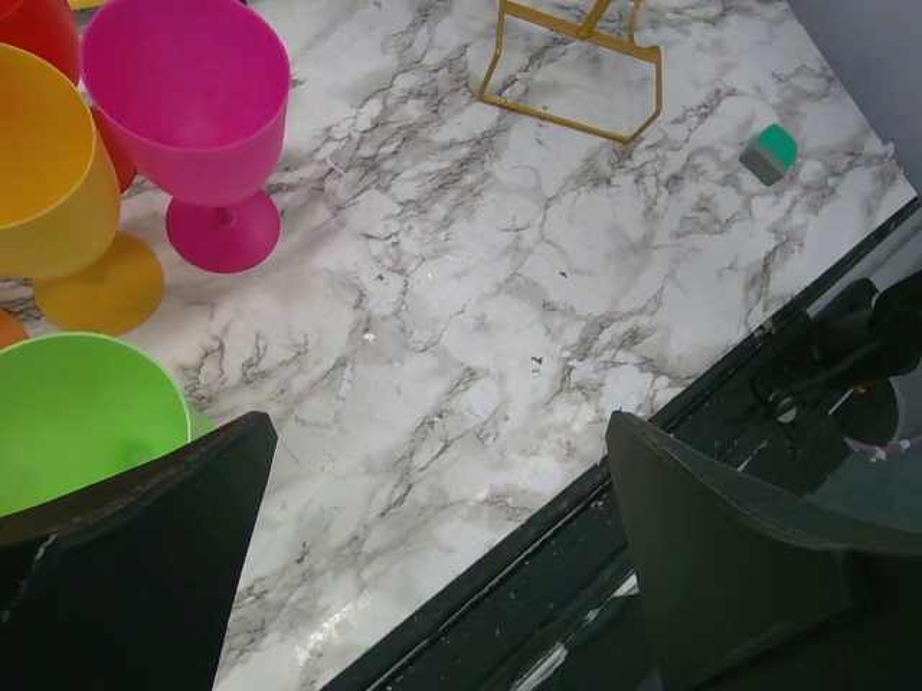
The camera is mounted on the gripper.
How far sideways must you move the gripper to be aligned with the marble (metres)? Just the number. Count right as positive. +0.024
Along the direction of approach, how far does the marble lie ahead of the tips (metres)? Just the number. 0.252
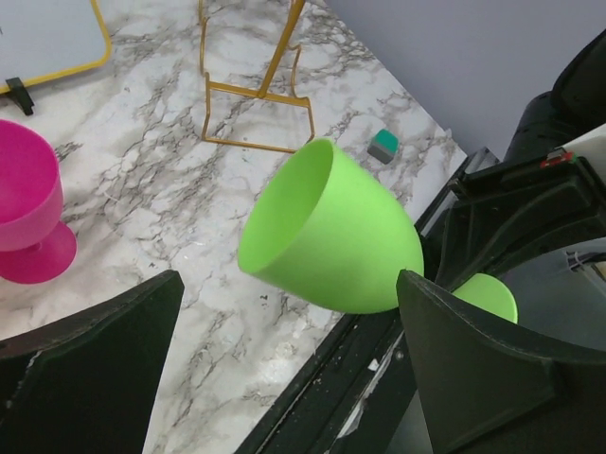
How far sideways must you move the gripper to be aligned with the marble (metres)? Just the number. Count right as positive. -0.171
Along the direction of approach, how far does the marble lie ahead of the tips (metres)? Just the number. 0.242
